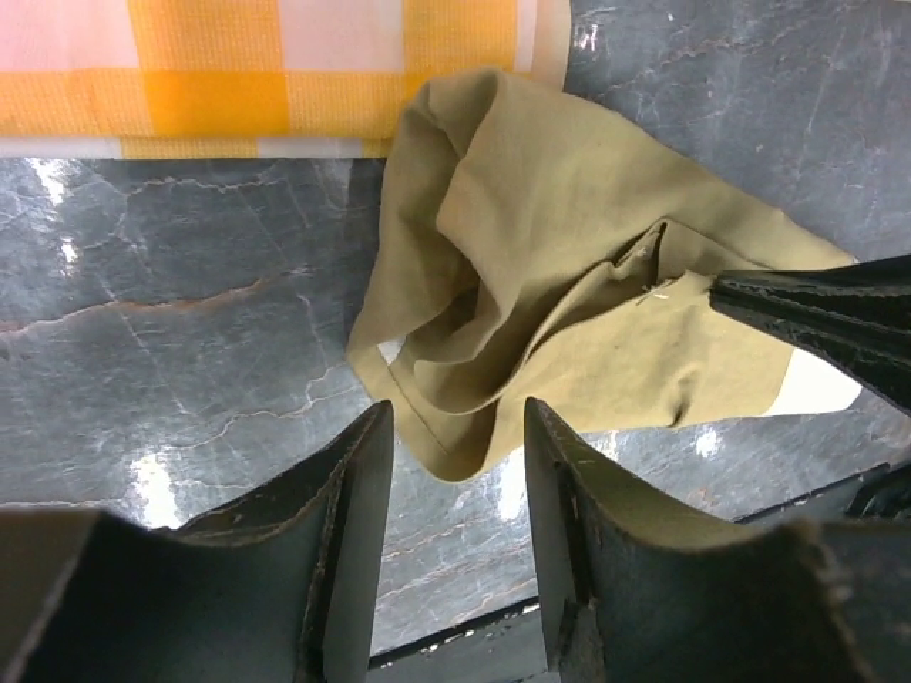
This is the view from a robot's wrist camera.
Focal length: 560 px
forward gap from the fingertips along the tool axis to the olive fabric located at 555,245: 40 mm
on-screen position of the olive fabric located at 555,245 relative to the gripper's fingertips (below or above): above
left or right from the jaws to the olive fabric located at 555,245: right
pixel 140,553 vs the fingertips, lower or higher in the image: lower
